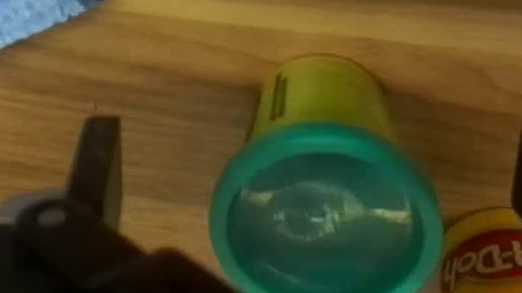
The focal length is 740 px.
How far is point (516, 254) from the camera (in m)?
0.20
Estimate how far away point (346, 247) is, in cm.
16.8
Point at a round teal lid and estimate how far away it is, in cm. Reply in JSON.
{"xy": [324, 207], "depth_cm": 16.5}
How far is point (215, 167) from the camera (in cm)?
22.5
